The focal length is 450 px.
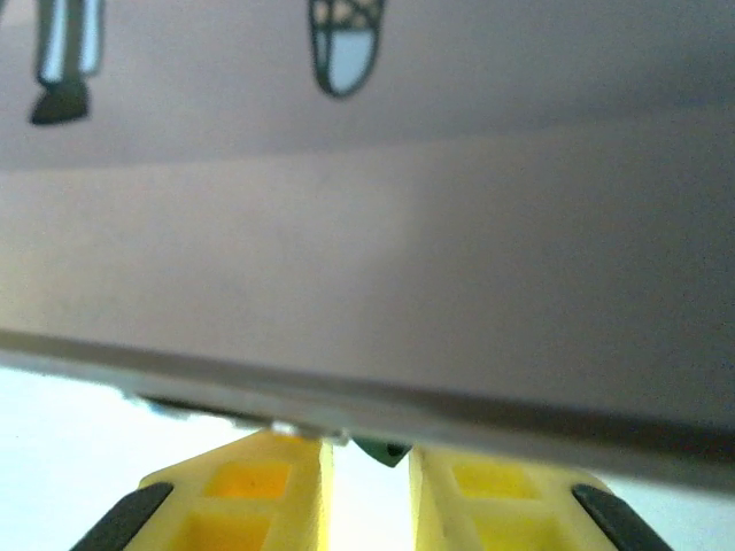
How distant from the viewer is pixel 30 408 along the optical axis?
15.2cm

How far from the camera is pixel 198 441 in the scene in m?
0.127

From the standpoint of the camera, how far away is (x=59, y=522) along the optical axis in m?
0.142

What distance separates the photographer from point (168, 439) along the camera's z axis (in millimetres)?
131

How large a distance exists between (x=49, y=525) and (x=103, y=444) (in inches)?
1.34

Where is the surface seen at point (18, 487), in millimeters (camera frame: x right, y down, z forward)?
(-116, 71, 150)

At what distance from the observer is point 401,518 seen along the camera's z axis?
4.14 inches

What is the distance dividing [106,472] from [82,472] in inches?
0.40

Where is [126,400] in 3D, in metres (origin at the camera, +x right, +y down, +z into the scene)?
(-0.072, 0.038, 0.135)

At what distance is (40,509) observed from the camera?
145mm

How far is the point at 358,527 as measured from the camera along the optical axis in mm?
108

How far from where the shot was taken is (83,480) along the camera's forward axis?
0.140m

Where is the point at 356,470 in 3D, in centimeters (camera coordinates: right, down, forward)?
(-0.2, 4.8, 11.0)

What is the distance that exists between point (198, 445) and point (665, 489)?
0.372 feet

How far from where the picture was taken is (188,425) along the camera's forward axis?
5.05 inches
